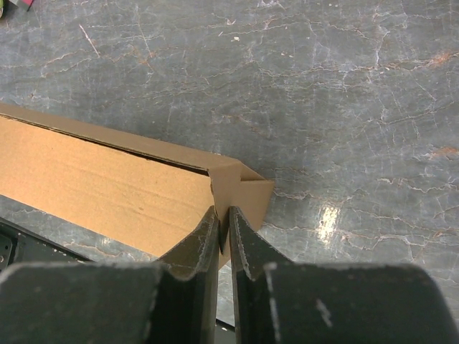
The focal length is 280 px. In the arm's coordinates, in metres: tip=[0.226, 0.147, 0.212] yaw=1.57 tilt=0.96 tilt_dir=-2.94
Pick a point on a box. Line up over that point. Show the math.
Box: at (138, 190)
Spot straight below the gripper: (271, 199)
Offset right in the picture ≈ -0.063 m
Offset up in the picture ≈ 0.012 m
Picture right, in the arm's axes = (cos(yaw), sin(yaw)) = (cos(1.57), sin(1.57)) = (0.001, 1.000)
Picture up, in the arm's axes = (-sin(yaw), cos(yaw)) = (-1.000, 0.001)
Move = offset right * picture right + offset up * picture up = -0.063 * (0.001, 1.000) + 0.012 * (-1.000, 0.001) = (-0.012, -0.063) m
Target = tip + move = (0.226, 0.147) + (-0.012, -0.063) = (0.214, 0.084) m
Distance to move = sqrt((-0.012)^2 + (-0.063)^2) = 0.064 m
Lined up before the move (within 0.02 m)? 0.064 >= 0.02, so no
